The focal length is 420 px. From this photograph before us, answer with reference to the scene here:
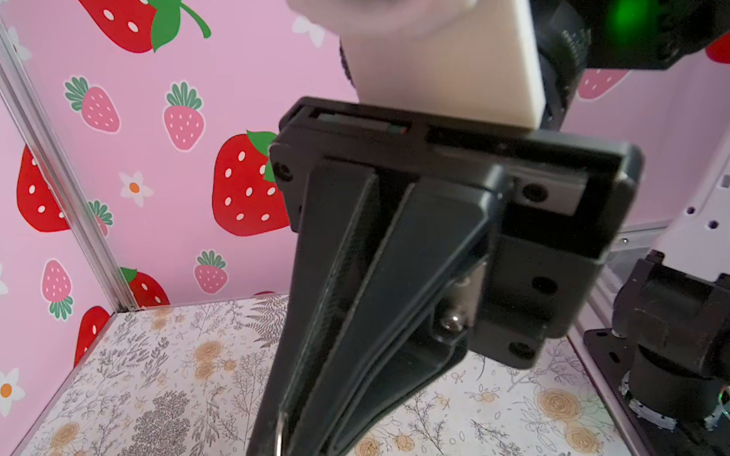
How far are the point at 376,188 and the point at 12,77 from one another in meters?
0.74

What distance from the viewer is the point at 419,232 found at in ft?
0.37

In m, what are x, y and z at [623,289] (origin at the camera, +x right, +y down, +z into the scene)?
(0.215, 0.053, 0.414)

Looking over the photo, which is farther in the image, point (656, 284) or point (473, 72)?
point (656, 284)

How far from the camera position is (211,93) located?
0.62 meters

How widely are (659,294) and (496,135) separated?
0.34 metres

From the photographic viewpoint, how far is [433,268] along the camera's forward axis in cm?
10.7

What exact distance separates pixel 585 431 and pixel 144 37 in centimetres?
70.3

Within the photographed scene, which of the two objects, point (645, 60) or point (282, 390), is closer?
point (282, 390)

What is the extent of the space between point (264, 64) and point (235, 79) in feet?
0.16

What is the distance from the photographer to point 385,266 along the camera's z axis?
11.0 centimetres

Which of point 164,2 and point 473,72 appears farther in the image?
point 164,2

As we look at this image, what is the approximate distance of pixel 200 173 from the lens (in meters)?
0.68

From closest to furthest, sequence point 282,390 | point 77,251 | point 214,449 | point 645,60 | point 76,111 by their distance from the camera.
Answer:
point 282,390 → point 645,60 → point 214,449 → point 76,111 → point 77,251

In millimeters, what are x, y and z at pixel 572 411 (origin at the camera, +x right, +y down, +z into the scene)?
(204, 177, 467)

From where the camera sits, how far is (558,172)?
0.12m

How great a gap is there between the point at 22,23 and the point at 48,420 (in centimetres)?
55.1

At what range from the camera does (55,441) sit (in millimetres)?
481

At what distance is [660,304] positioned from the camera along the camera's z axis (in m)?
0.39

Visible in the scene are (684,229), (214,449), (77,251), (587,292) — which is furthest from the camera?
(77,251)

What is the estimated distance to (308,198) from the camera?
124mm

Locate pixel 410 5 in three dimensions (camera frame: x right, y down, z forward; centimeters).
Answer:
(0.7, -3.6, 8.2)

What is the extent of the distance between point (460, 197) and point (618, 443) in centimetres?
43.0
